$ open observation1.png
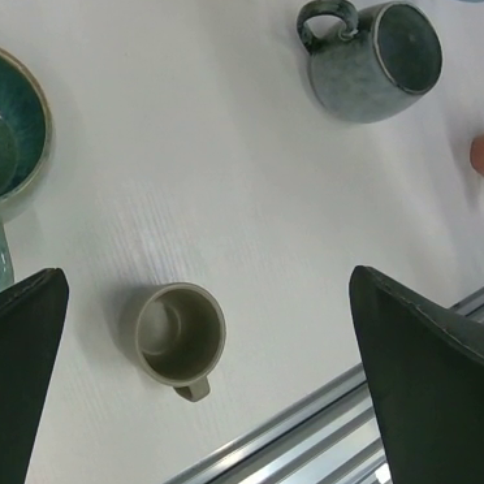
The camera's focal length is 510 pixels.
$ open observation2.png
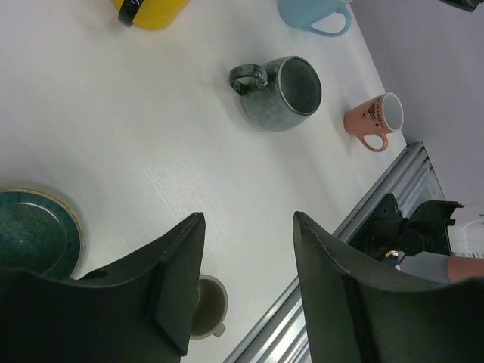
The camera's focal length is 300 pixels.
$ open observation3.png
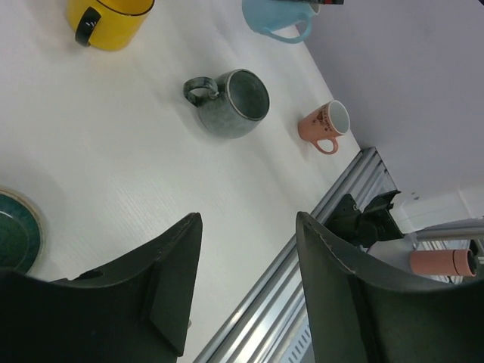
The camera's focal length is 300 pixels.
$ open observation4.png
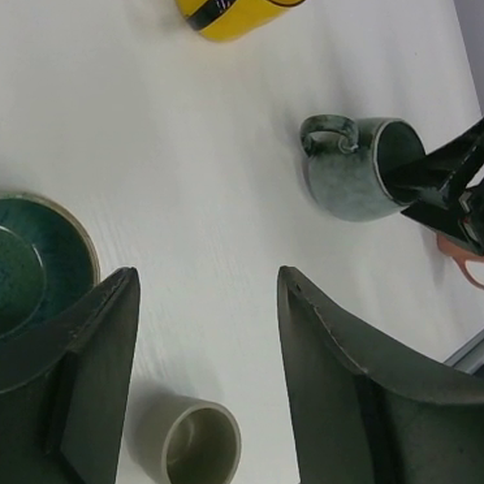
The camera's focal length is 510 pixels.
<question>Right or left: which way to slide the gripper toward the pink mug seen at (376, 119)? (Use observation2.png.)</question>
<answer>To line up with the pink mug seen at (376, 119), the gripper must shift right.</answer>
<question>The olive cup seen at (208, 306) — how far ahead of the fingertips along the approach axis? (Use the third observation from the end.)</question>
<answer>Along where the gripper points, the separation between its tips and the olive cup seen at (208, 306) is 2.9 centimetres.</answer>
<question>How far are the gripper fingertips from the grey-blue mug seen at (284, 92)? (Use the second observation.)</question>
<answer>The separation between the fingertips and the grey-blue mug seen at (284, 92) measures 27.5 centimetres.</answer>
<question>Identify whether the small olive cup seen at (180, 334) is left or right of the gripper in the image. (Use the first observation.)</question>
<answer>To line up with the small olive cup seen at (180, 334), the gripper must shift left.</answer>
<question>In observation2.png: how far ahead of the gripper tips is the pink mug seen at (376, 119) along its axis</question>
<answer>Ignoring sideways offset, the pink mug seen at (376, 119) is ahead of the fingertips along the tool axis by 32.7 centimetres.</answer>
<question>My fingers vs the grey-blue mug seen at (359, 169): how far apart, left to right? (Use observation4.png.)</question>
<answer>The left/right displacement of the grey-blue mug seen at (359, 169) relative to the tool tip is 13.2 centimetres right.</answer>
